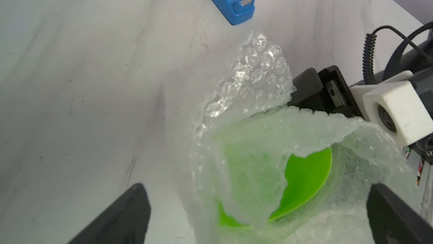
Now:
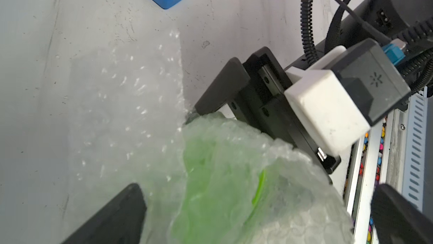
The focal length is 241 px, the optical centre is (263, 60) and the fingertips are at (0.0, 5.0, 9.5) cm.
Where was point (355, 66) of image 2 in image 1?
[428, 81]
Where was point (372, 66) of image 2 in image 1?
out of view
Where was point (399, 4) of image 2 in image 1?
out of view
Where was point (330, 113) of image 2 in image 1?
[407, 111]
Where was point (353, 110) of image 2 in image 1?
[425, 113]
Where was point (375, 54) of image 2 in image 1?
out of view
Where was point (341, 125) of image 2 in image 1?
[415, 121]
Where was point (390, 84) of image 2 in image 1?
out of view
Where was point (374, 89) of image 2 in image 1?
out of view
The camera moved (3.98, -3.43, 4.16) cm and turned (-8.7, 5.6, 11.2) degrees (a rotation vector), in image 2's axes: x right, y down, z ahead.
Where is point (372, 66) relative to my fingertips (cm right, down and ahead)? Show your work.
Match in image 1: out of view, so can't triangulate
Depth ≈ 11.8 cm
Right of the camera = (x − centre x) × depth ÷ focal length = (372 − 263) × 11.8 ÷ 241 = 5.3 cm
Down from the camera = (y − centre y) × depth ÷ focal length = (66 − 60) × 11.8 ÷ 241 = 0.3 cm
From the fingertips = (right, down, depth) − fingertips = (5.3, 0.3, 11.8) − (0.0, 5.0, 9.5) = (5.3, -4.7, 2.3) cm
Would the fingertips close on that exact spot? no
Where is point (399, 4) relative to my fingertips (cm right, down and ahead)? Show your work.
Match in image 1: out of view, so can't triangulate
Depth ≈ 17.9 cm
Right of the camera ≈ 10.2 cm
Down from the camera ≈ -3.9 cm
From the fingertips = (right, down, depth) − fingertips = (10.2, -3.9, 17.9) − (0.0, 5.0, 9.5) = (10.2, -8.9, 8.4) cm
Would the fingertips close on that exact spot? no
